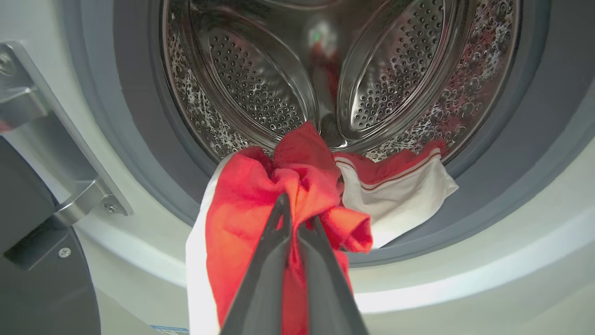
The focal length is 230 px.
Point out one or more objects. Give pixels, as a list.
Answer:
- grey gasket (139, 140)
- steel drum (260, 84)
- clothes (242, 210)
- washing machine door (37, 279)

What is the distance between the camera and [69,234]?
165 mm

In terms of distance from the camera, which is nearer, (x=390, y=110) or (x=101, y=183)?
(x=101, y=183)

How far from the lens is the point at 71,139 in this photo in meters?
0.161

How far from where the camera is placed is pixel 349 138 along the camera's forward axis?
1.775 feet

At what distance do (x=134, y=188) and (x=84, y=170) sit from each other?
0.038 m

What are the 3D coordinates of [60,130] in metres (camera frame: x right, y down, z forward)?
(-0.170, -0.035, 0.156)

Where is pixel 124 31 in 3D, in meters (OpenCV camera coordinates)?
(-0.106, -0.091, 0.135)

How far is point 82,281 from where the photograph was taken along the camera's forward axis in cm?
17.2

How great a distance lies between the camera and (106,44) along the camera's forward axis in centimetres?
12.9

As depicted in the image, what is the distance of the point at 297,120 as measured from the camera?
530 millimetres

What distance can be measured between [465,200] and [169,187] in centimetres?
25.8

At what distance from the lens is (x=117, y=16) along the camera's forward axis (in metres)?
0.125

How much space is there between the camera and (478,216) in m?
0.187

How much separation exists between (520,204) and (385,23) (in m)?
0.364

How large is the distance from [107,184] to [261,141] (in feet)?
1.199

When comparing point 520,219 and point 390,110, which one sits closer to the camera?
point 520,219
